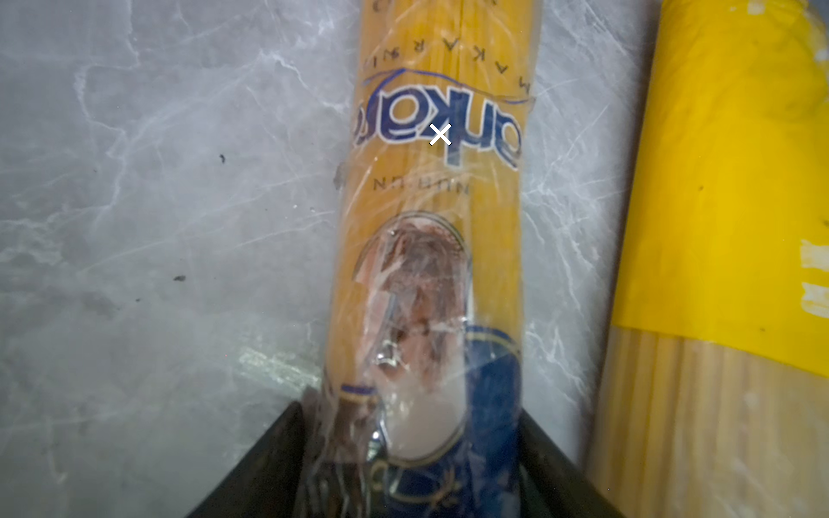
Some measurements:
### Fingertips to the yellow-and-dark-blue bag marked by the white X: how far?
Approx. 84 millimetres.

